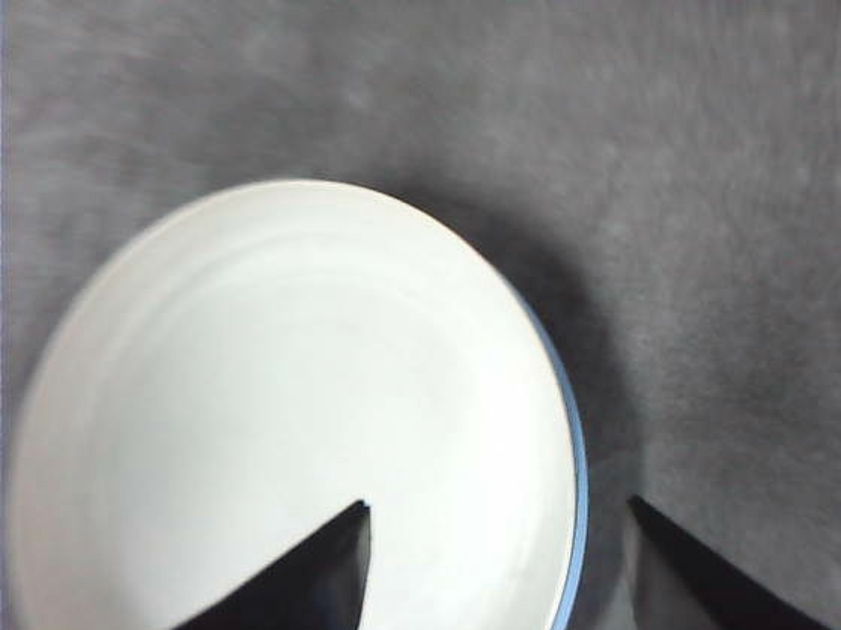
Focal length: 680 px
| lateral correction for the white plate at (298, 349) | left |
| the white plate depth along approach from the gripper tips (m) | 0.134 |
